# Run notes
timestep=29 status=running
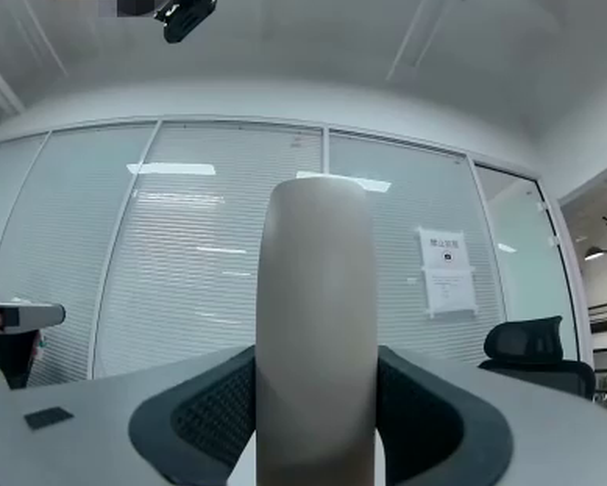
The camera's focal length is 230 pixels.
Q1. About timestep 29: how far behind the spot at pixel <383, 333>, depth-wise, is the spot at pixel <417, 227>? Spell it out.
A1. twenty centimetres

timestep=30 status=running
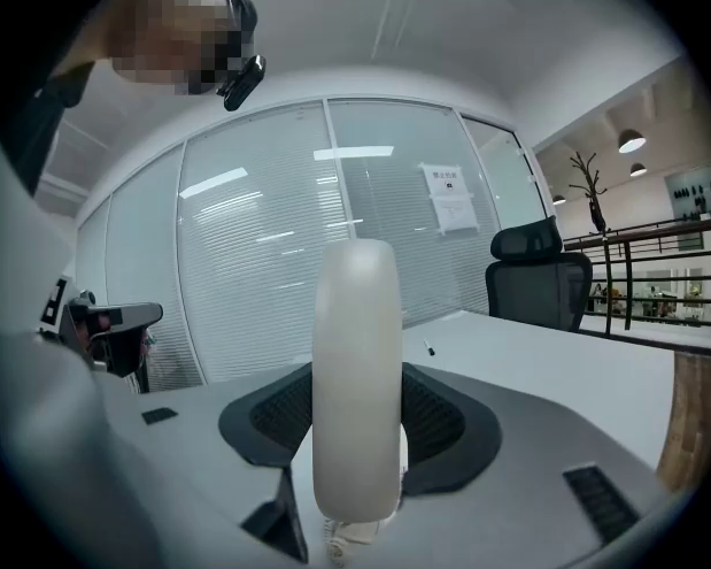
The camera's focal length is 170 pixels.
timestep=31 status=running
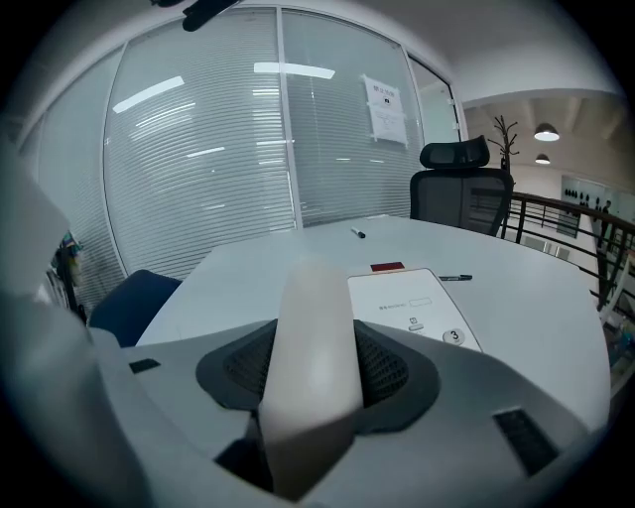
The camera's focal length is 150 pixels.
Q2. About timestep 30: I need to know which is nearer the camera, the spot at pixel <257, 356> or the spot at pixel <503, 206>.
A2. the spot at pixel <257, 356>

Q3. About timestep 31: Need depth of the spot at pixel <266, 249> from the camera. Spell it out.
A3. forty-nine centimetres

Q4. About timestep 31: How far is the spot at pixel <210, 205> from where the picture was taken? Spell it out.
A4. fifty-nine centimetres

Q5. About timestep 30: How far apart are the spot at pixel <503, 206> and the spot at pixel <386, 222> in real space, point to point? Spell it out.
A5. one hundred three centimetres

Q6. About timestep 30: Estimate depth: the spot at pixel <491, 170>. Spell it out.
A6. one hundred three centimetres

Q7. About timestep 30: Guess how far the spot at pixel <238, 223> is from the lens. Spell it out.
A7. eighty-three centimetres

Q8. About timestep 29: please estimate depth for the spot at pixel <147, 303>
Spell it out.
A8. ninety-seven centimetres

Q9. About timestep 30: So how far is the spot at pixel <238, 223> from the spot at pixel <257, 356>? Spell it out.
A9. seventy-three centimetres

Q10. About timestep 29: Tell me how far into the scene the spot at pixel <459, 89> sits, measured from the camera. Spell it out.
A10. one hundred seventy-four centimetres

